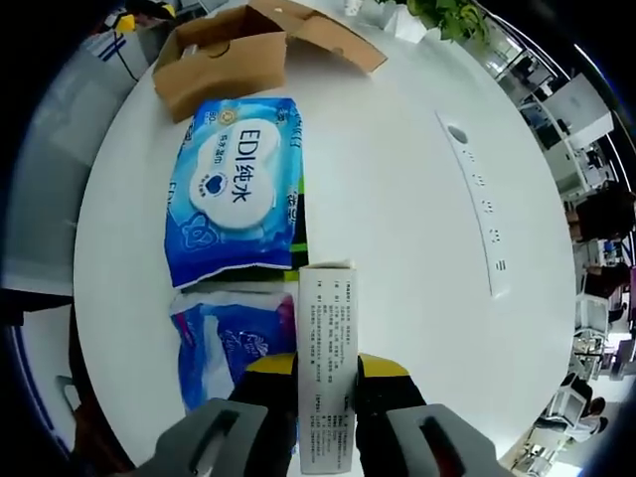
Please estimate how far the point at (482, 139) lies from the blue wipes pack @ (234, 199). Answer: 414mm.
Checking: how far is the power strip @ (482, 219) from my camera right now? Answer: 222mm.
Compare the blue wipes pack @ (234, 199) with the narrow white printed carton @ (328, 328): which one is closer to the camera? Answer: The narrow white printed carton.
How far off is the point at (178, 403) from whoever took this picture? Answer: 129mm.
